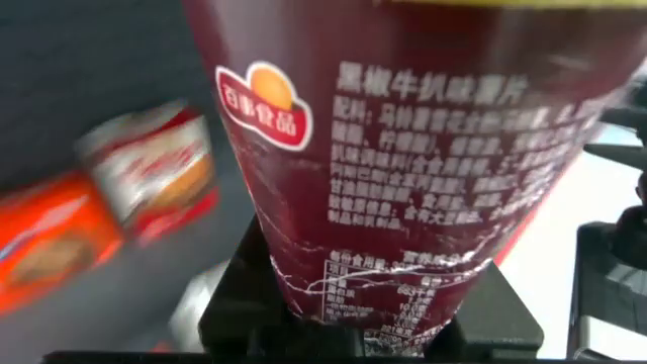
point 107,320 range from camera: 31.4 centimetres
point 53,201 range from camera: 31.8 centimetres
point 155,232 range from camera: 39.0 centimetres
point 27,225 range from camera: 30.2 centimetres
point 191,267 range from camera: 36.7 centimetres
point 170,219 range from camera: 39.7 centimetres
